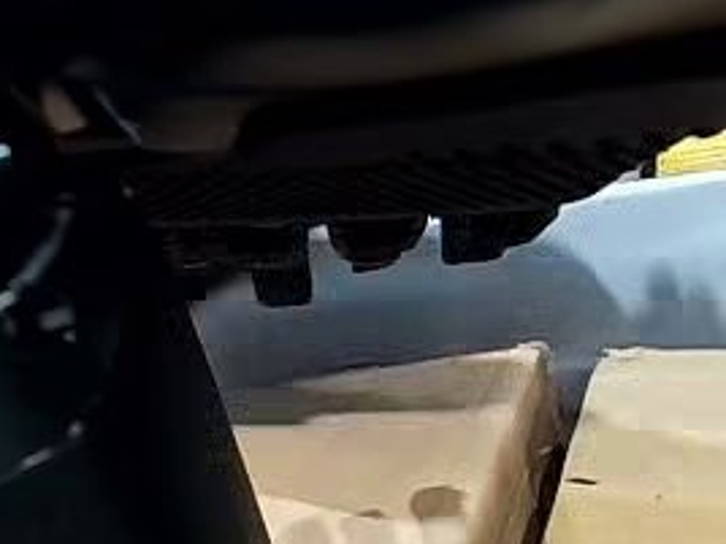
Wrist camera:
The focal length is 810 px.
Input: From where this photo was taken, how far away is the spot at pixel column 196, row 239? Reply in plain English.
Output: The distance between the lens and the spot at pixel column 196, row 239 is 9.4 centimeters.
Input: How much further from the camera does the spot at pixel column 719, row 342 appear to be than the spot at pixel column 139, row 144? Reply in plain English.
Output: In this image, the spot at pixel column 719, row 342 is behind the spot at pixel column 139, row 144 by roughly 32.4 centimeters.
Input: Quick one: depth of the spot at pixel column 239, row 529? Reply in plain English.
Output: Relative to the camera, the spot at pixel column 239, row 529 sits at a depth of 7.3 centimeters.
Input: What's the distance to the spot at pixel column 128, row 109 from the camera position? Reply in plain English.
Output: From where the picture was taken, the spot at pixel column 128, row 109 is about 6.0 centimeters away.
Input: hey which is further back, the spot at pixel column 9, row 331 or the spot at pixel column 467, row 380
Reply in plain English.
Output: Out of the spot at pixel column 9, row 331 and the spot at pixel column 467, row 380, the one further from the camera is the spot at pixel column 467, row 380.
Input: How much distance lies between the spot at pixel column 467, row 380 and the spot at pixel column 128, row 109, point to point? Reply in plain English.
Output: A string stretched from the spot at pixel column 467, row 380 to the spot at pixel column 128, row 109 would measure 33.7 centimeters.
